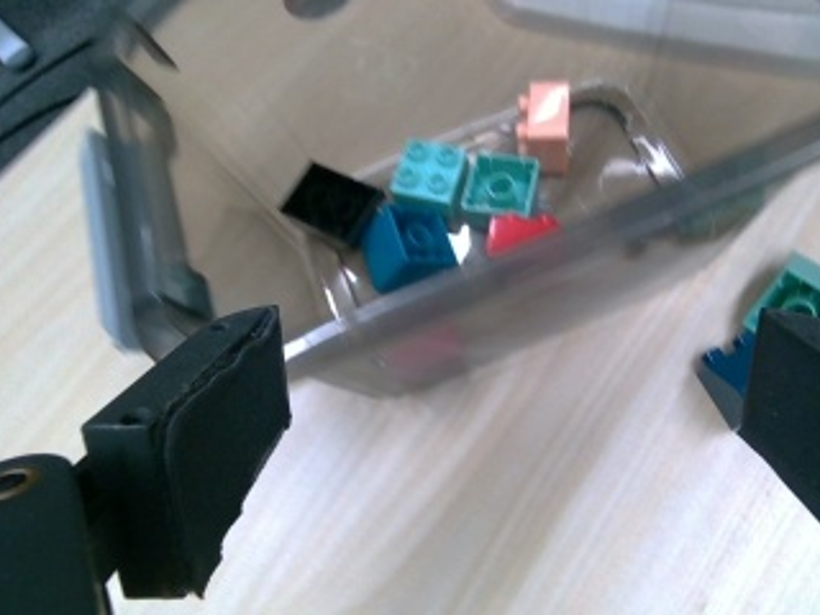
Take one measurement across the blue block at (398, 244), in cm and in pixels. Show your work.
Actual size ~ 4.0 cm
Opposite edges: (366, 255), (444, 229)
Size in the image = sqrt((444 - 366)**2 + (255 - 229)**2) = 82 px
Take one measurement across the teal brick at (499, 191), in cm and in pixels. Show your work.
Actual size ~ 3.4 cm
Opposite edges: (466, 188), (535, 195)
Size in the image = sqrt((535 - 466)**2 + (195 - 188)**2) = 69 px
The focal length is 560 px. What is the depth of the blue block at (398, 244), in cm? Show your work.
Distance from the camera = focal length * actual size / size in the image = 560 * 4.0 / 82 = 27.3 cm
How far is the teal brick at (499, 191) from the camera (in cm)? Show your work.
Distance from the camera = focal length * actual size / size in the image = 560 * 3.4 / 69 = 27.6 cm
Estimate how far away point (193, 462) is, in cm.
6.7
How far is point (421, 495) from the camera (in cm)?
24.9
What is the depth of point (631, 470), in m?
0.24
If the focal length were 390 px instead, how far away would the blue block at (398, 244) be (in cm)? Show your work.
Distance from the camera = focal length * actual size / size in the image = 390 * 4.0 / 82 = 19.0 cm
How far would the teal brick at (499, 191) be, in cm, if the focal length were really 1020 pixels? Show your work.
Distance from the camera = focal length * actual size / size in the image = 1020 * 3.4 / 69 = 50.3 cm
